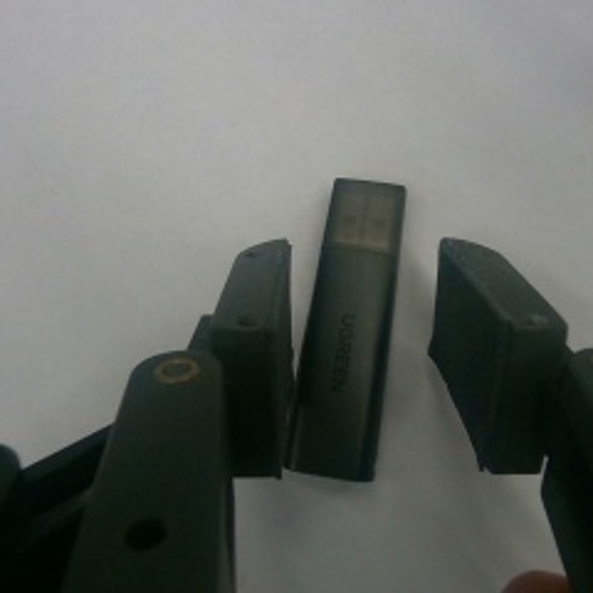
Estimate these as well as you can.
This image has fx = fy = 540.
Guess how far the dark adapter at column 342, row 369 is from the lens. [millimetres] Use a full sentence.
The camera's distance to the dark adapter at column 342, row 369 comes out to 106 mm.
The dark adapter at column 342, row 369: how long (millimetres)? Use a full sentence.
The actual length of the dark adapter at column 342, row 369 is close to 60 mm.
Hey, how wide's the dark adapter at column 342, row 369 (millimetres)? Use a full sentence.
The dark adapter at column 342, row 369 is roughly 16 mm across.
